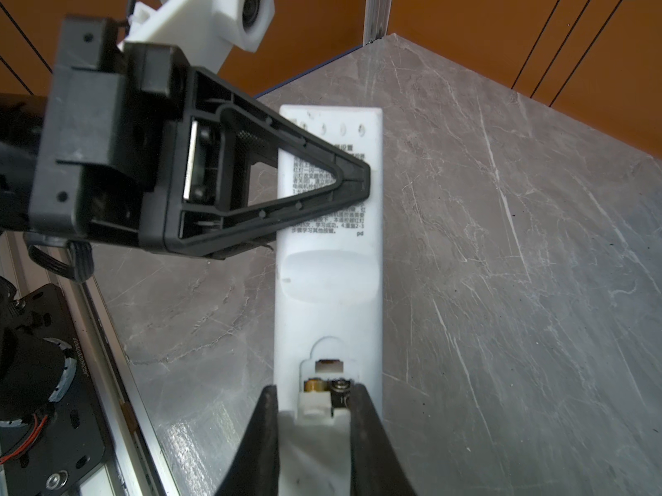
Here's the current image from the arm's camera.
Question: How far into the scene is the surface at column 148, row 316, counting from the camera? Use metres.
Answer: Approximately 0.30 m.

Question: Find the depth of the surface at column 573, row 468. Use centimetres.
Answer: Approximately 24 cm.

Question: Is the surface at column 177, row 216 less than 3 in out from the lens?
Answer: No.

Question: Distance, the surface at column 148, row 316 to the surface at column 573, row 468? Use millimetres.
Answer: Approximately 413 mm.

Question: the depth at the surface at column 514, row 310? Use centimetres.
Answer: Approximately 31 cm.

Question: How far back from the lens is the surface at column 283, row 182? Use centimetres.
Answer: Approximately 12 cm.

